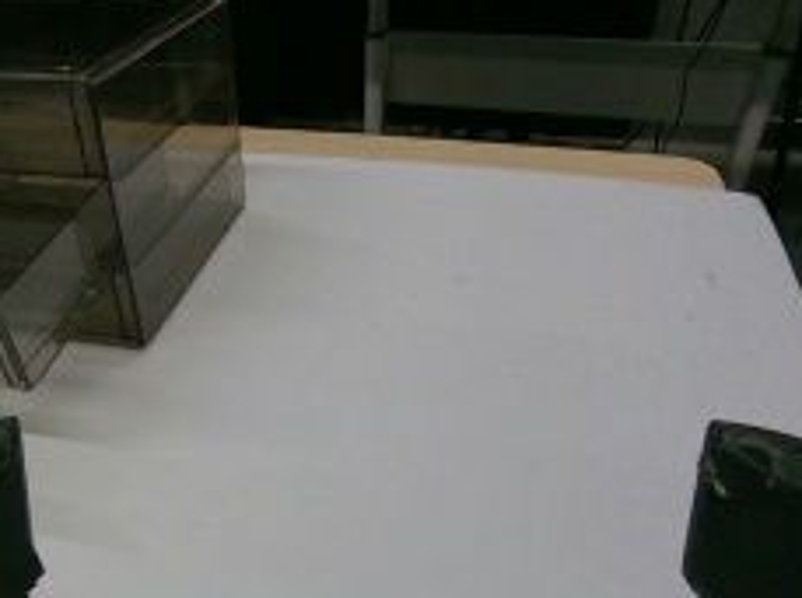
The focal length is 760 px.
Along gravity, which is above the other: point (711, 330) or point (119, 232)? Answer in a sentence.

It's point (119, 232).

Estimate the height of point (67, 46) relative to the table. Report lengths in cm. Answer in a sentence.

Its height is 8.6 centimetres.

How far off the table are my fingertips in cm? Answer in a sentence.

The drop is 9.8 centimetres.

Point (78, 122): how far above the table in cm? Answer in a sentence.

Its height is 9.1 centimetres.

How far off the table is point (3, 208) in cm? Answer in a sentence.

It's 5.7 centimetres up.

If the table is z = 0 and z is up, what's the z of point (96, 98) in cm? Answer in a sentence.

It's 9.7 centimetres up.

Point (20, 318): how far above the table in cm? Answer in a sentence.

Its height is 5.1 centimetres.

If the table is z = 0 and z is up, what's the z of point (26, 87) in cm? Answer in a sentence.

Its height is 10.1 centimetres.

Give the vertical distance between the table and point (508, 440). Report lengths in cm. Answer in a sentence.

Its height is 0.0 centimetres.

